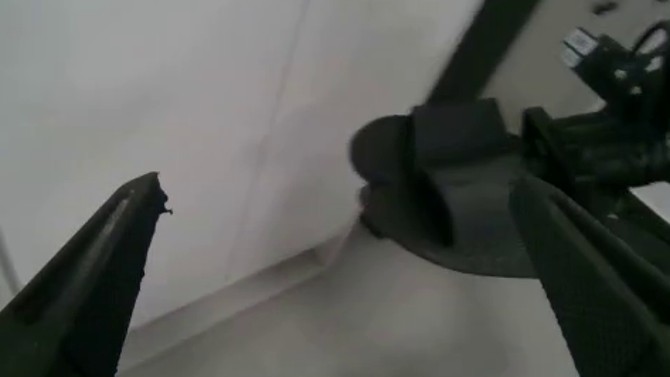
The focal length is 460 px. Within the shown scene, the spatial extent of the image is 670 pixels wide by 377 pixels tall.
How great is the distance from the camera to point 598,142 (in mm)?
261

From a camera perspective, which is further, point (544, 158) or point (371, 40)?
point (371, 40)

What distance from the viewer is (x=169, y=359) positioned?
24.90 inches

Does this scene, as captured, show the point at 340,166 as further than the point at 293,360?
No

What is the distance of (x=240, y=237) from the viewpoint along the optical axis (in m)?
0.447

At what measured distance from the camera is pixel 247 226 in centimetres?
44.1

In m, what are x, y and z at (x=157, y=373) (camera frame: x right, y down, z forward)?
(-0.246, 0.256, 0.613)

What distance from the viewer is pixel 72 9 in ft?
0.634

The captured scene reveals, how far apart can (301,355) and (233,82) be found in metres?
0.516

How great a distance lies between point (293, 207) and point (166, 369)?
0.332 metres

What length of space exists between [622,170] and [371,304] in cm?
59.0

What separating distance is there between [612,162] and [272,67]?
208mm

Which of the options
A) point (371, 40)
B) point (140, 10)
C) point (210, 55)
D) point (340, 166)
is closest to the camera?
point (140, 10)

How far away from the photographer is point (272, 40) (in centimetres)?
29.4

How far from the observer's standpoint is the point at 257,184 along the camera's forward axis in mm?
400

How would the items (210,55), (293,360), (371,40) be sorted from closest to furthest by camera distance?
(210,55)
(371,40)
(293,360)

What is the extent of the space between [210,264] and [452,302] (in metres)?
0.556

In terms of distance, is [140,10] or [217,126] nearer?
[140,10]

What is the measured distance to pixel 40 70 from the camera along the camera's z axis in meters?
0.199

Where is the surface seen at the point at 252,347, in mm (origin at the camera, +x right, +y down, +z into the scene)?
(-125, 239, 677)

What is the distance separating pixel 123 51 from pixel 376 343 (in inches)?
25.29

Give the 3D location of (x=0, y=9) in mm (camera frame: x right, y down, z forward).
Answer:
(-131, -70, 172)

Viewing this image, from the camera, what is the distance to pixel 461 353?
798mm
